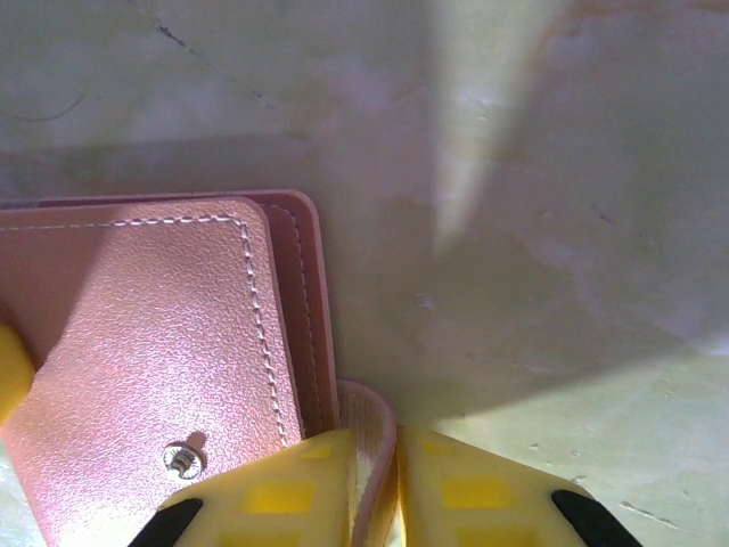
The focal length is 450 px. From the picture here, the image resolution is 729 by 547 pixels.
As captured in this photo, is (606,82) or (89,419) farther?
(89,419)

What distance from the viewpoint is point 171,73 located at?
77 mm

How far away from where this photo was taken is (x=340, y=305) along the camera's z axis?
0.088 metres

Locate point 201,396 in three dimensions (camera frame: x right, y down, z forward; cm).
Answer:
(-3.1, 2.3, 8.3)

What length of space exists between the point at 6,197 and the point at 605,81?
0.379 feet

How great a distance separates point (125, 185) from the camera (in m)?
0.086

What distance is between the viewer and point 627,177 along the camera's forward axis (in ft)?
0.233

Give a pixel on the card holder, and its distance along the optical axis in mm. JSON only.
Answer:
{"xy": [149, 343], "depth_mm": 80}

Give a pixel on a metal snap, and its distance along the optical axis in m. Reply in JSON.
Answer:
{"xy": [180, 459], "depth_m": 0.090}

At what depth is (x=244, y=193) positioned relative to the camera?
8.2cm

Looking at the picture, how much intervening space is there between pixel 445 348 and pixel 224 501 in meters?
0.048

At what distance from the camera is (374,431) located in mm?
90

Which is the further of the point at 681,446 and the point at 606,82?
the point at 681,446

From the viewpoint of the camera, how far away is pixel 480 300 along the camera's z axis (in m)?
0.083

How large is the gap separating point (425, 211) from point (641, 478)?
0.073 meters

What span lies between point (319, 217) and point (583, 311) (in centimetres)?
5.2

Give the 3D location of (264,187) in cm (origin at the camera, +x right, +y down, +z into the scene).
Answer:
(-1.9, -1.6, 8.2)

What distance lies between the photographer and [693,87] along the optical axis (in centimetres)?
6.5
